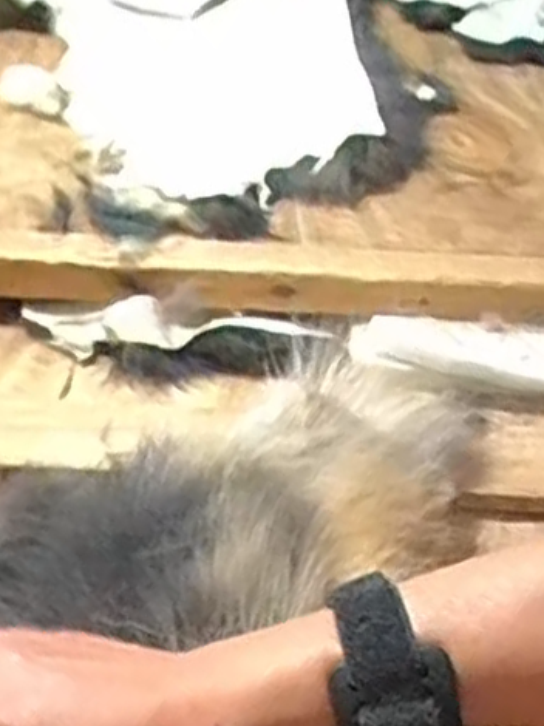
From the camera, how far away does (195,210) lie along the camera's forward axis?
51.6 centimetres

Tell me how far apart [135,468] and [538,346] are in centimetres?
20.4

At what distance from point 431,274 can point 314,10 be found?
0.27m

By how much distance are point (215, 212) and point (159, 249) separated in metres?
0.03

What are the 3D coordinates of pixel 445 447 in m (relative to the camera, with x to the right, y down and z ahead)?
(0.073, 0.035, 0.405)

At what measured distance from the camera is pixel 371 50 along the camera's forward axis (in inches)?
25.60

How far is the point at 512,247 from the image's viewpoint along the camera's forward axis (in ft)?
1.66

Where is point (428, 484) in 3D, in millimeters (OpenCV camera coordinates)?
(62, 48, 382)

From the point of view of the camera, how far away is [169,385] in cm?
49.3

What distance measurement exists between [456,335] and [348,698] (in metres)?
0.24

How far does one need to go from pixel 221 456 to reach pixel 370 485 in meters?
0.07

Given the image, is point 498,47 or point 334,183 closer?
point 334,183

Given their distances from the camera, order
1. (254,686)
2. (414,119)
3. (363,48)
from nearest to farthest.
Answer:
(254,686)
(414,119)
(363,48)

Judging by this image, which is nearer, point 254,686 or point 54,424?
point 254,686

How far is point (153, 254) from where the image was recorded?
504 mm

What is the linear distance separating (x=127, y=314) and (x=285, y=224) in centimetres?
9.6

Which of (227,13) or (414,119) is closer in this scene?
(414,119)

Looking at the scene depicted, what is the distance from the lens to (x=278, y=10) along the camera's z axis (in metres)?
0.69

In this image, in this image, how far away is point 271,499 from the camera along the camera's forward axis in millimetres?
376

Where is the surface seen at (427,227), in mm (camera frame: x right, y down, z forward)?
(82, -70, 516)

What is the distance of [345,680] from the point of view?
10.53 inches

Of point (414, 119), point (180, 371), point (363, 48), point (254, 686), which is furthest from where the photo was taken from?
point (363, 48)

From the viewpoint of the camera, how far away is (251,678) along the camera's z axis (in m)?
0.28
